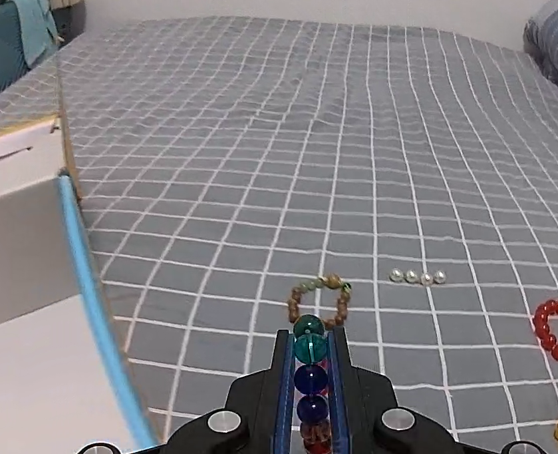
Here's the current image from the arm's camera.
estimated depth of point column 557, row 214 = 18.3 inches.
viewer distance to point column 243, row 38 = 39.7 inches.
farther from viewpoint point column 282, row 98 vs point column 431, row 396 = Point column 282, row 98.
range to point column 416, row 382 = 10.8 inches.
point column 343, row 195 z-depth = 19.2 inches.
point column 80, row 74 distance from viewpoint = 35.3 inches.
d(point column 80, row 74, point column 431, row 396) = 40.0 inches.
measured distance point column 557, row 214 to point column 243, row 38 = 34.2 inches.
